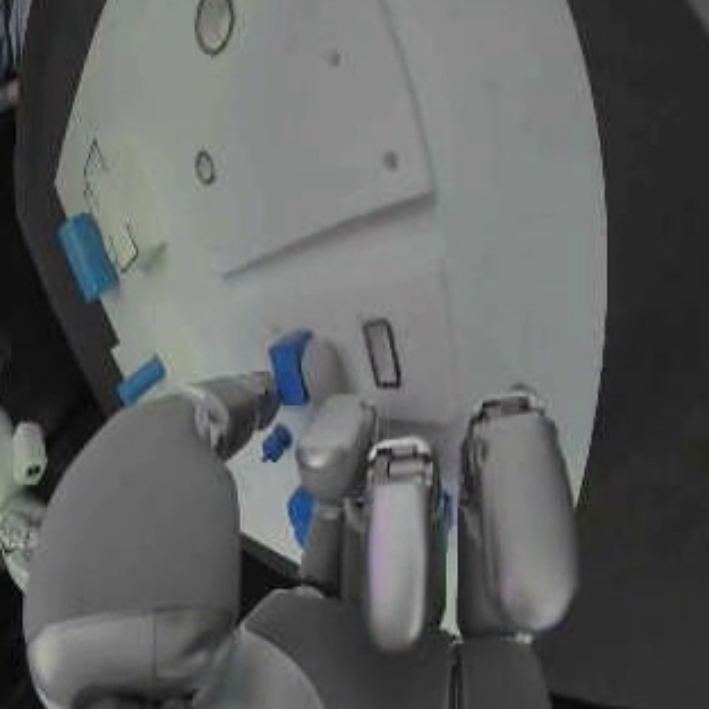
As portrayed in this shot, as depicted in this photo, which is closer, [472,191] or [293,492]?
[472,191]

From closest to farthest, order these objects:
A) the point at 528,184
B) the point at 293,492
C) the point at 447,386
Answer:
the point at 528,184, the point at 447,386, the point at 293,492

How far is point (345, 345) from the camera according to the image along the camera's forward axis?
0.422 ft

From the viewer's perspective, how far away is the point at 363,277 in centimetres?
11.4

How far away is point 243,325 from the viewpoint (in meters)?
0.159

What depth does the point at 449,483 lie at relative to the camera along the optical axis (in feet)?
0.456

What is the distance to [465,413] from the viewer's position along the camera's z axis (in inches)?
4.78

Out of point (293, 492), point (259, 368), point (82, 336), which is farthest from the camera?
point (82, 336)

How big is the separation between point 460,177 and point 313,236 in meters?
0.059

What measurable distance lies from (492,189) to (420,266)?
31 mm

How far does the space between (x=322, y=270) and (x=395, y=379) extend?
4.5 centimetres

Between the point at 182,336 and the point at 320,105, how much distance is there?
0.528ft

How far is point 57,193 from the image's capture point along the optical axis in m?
0.225

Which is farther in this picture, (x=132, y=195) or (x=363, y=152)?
(x=132, y=195)

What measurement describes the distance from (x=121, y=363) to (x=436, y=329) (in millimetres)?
320

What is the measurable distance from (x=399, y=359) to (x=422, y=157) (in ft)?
0.191

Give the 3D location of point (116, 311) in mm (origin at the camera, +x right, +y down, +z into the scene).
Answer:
(-226, -42, 238)

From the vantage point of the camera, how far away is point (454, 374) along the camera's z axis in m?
0.115

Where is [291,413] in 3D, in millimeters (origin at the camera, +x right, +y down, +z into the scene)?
(-37, 27, 176)

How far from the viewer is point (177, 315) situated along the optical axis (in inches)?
7.40

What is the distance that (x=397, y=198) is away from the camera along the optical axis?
9.5cm

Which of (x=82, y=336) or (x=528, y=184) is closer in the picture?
(x=528, y=184)

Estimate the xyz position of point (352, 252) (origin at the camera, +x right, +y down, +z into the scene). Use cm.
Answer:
(0.0, -3.1, 11.7)
